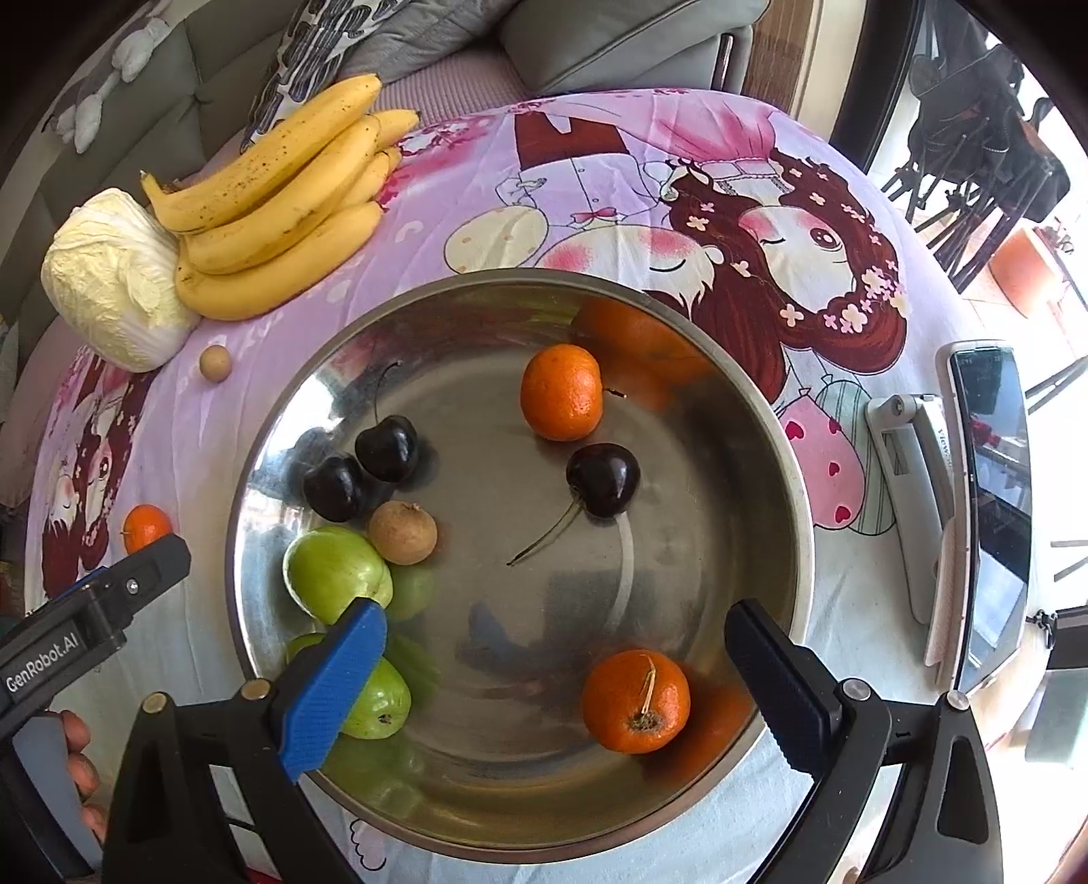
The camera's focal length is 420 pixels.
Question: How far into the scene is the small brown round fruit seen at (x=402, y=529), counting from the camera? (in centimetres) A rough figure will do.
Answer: 15

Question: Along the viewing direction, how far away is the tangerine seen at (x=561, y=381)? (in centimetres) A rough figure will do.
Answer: 15

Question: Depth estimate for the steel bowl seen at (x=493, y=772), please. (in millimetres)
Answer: 134

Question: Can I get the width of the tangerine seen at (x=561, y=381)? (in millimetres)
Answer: 30

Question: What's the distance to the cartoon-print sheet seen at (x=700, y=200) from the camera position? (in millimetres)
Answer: 202

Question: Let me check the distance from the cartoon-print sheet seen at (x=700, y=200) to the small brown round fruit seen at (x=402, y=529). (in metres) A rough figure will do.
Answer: 0.24

